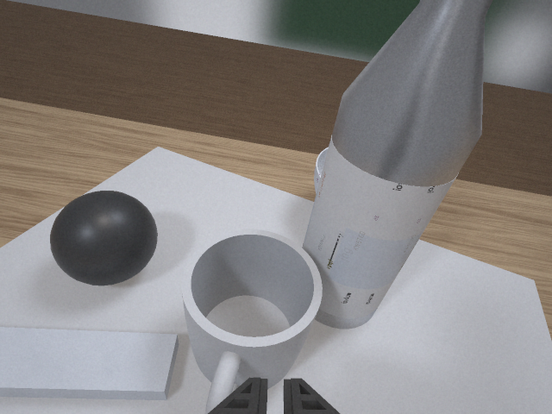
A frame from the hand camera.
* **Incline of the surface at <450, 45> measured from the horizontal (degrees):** 64 deg
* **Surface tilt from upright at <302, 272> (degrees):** 0 deg
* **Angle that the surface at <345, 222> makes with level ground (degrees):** 90 deg
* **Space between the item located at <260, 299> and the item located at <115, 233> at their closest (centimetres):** 4.5cm
